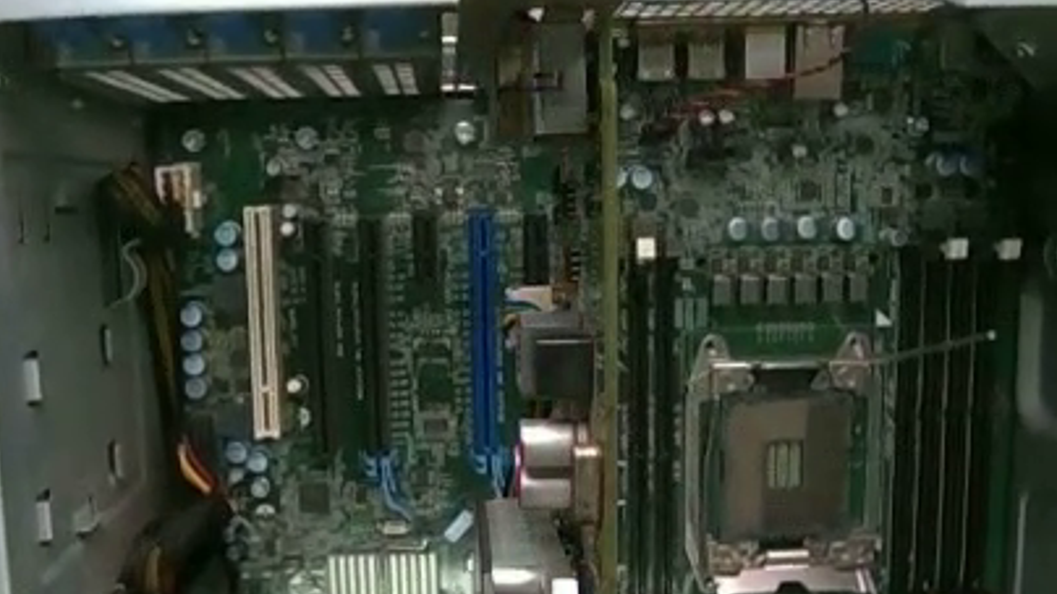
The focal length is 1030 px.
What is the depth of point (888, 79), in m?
0.384
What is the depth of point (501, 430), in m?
0.395
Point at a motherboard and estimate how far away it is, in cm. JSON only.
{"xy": [383, 252], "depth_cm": 38.9}
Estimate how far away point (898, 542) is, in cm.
40.7
